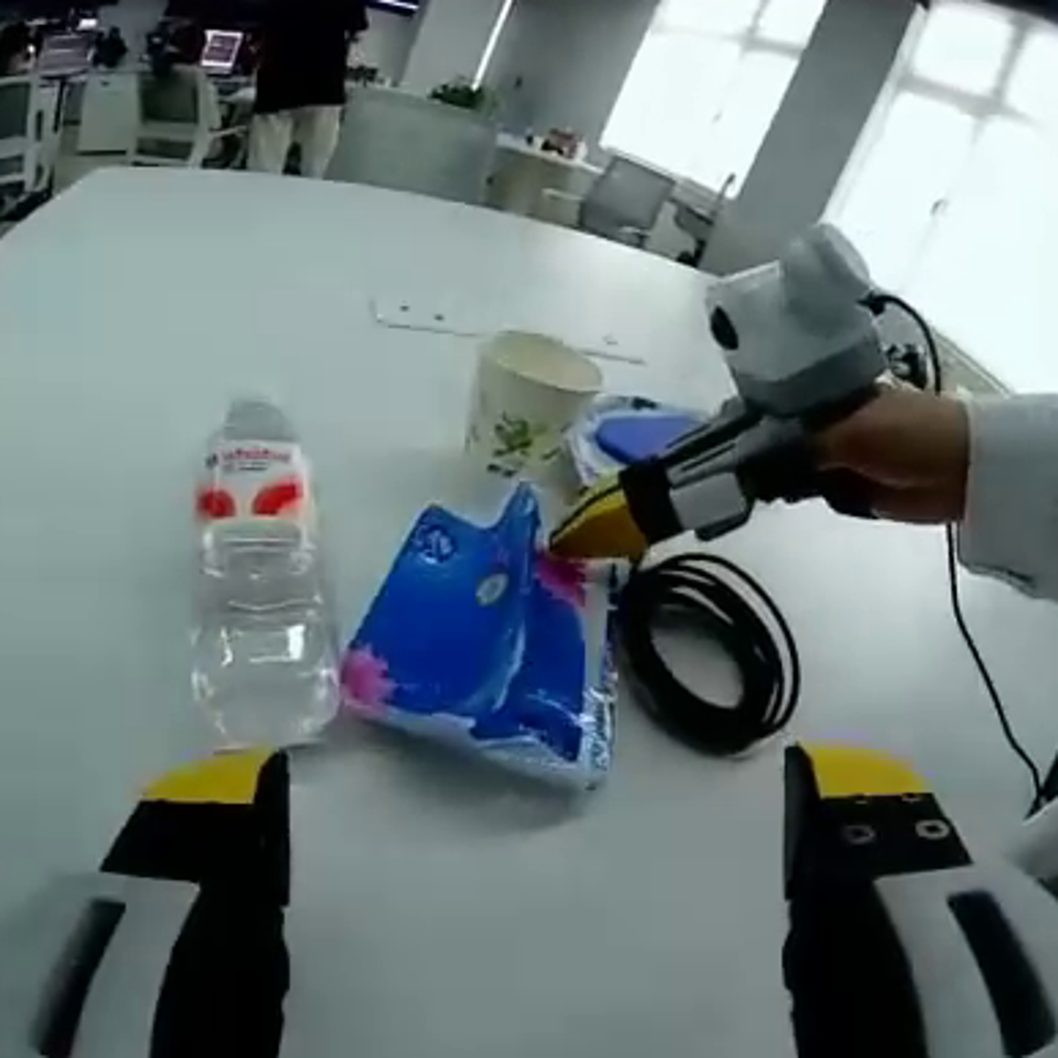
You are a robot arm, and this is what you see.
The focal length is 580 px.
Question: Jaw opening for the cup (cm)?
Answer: 6 centimeters

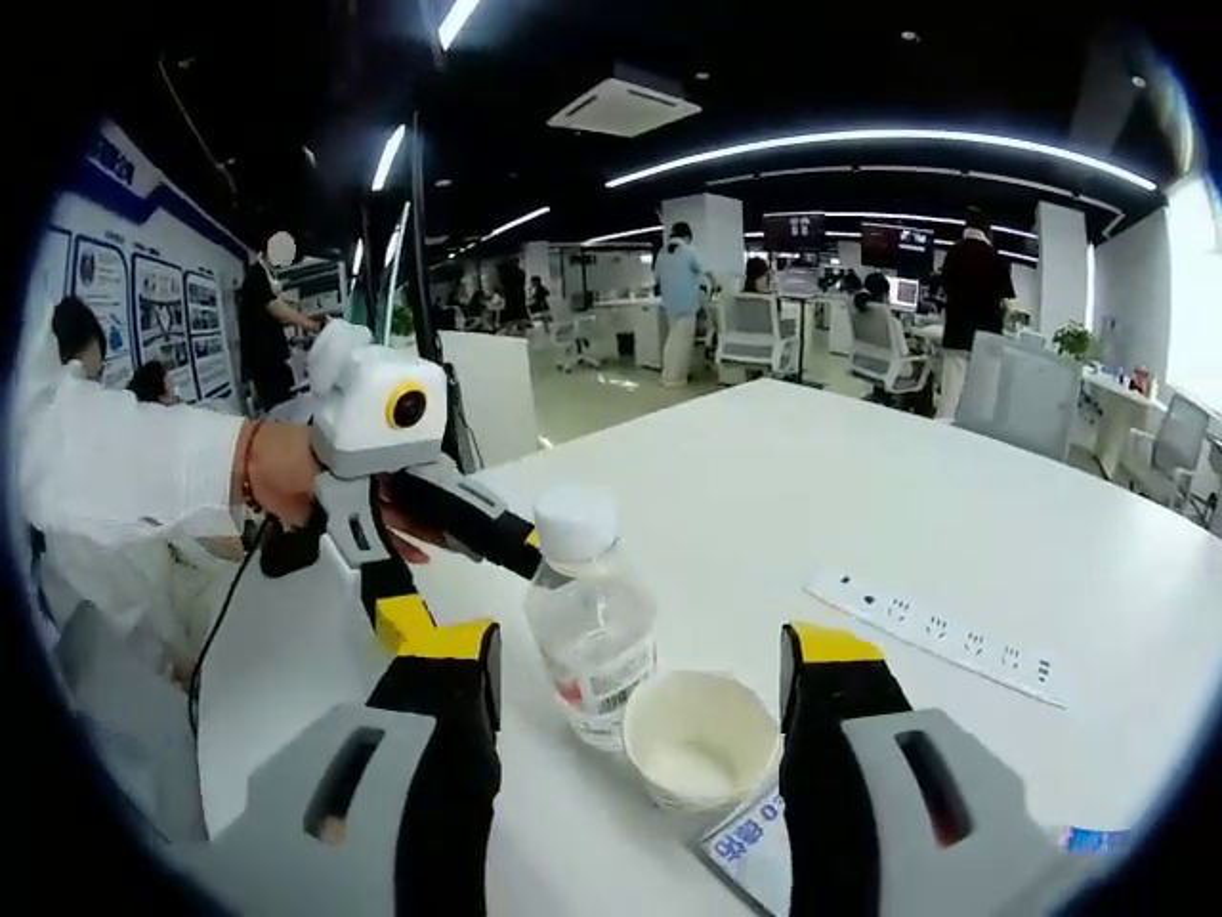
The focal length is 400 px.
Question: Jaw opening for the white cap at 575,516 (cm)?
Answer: 3 centimeters

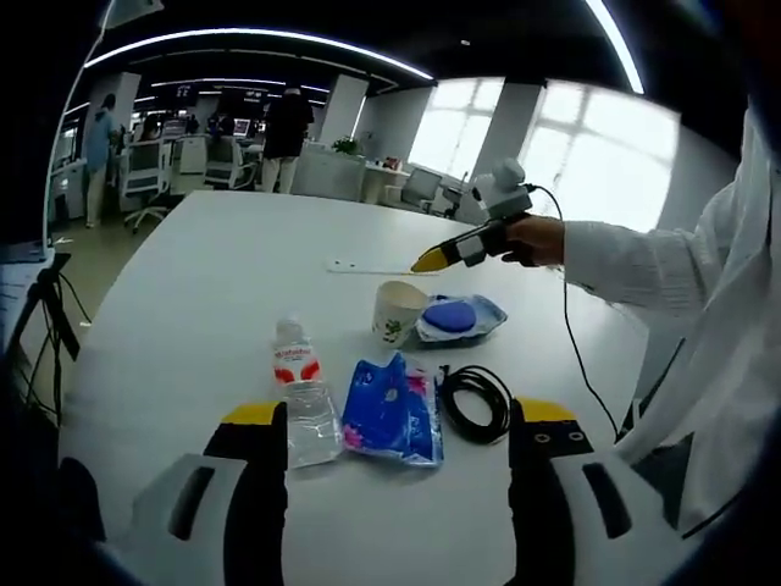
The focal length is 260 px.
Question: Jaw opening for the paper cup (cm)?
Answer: 6 centimeters

